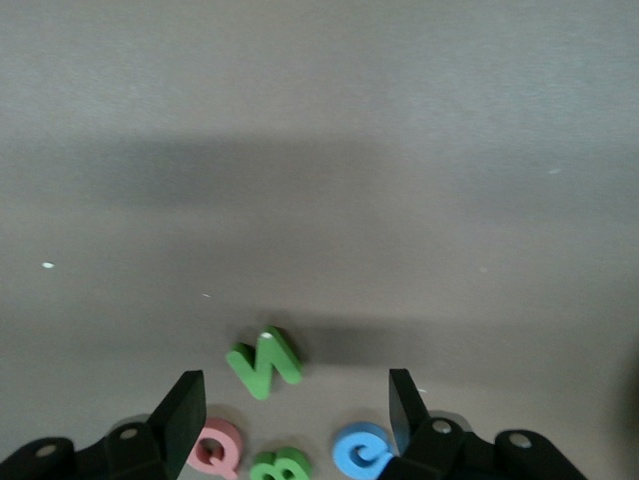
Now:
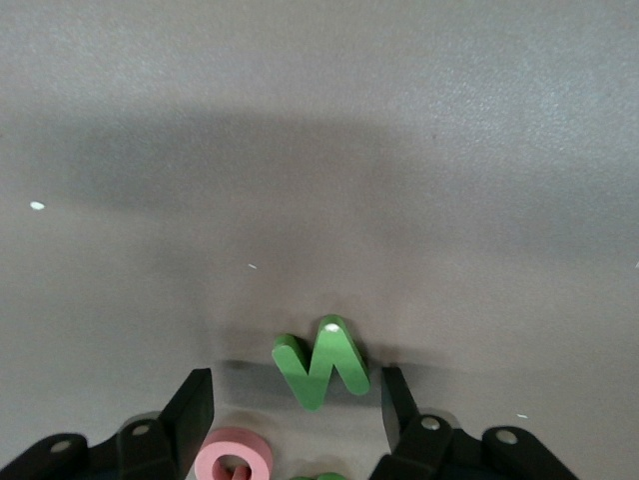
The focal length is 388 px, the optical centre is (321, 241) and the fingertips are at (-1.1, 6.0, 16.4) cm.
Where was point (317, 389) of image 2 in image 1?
[262, 382]
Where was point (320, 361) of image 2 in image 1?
[262, 361]
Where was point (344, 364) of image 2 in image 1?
[279, 362]
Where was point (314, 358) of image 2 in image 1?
[257, 359]
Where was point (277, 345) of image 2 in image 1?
[229, 351]
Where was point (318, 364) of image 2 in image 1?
[260, 363]
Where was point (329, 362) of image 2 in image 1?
[268, 361]
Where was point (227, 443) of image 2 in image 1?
[203, 429]
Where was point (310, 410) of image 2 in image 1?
[260, 398]
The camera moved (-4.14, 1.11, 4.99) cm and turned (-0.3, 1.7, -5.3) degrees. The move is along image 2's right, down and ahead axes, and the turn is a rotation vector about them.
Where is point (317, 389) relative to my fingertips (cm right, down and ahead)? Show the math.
In image 1: (262, 382)
Lens distortion: small
With the camera's turn undone = (262, 382) rotated by (0.3, -1.7, 5.3) degrees = (238, 374)
Parallax in x = 238 - 317 = -79 px
Pixels from centre = 238 - 321 = -83 px
Depth = (focal length * move right - pixels from centre * move ahead) / parallax = (388 * (-4.14) - (-83) * 4.99) / (-79) = (-1606.32 - (-414.17)) / (-79) = -1192.15 / (-79) = 15.1 cm
Right of the camera = (x - centre x) * depth / focal length = (317 - 321) * 15.1 / 388 = -0.2 cm
Down from the camera = (y - centre y) * depth / focal length = (389 - 241) * 15.1 / 388 = 5.8 cm
Offset = (right, down, depth) - fingertips = (-0.2, 5.8, 15.1) - (-1.1, 6.0, 16.4) = (0.9, -0.2, -1.3) cm
Between the fingers? yes
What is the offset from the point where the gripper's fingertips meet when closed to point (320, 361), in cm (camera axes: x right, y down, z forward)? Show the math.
In image 1: (262, 361)
Lens distortion: small
With the camera's turn undone = (262, 361) rotated by (0.3, -1.7, 5.3) degrees = (239, 353)
Parallax in x = 239 - 320 = -81 px
Pixels from centre = 239 - 321 = -82 px
Depth = (focal length * move right - pixels from centre * move ahead) / parallax = (388 * (-4.14) - (-82) * 4.99) / (-81) = (-1606.32 - (-409.18)) / (-81) = -1197.14 / (-81) = 14.8 cm
Right of the camera = (x - centre x) * depth / focal length = (320 - 321) * 14.8 / 388 = 0.0 cm
Down from the camera = (y - centre y) * depth / focal length = (361 - 241) * 14.8 / 388 = 4.6 cm
Offset = (right, down, depth) - fingertips = (0.0, 4.6, 14.8) - (-1.1, 6.0, 16.4) = (1.1, -1.4, -1.6) cm
Between the fingers? maybe
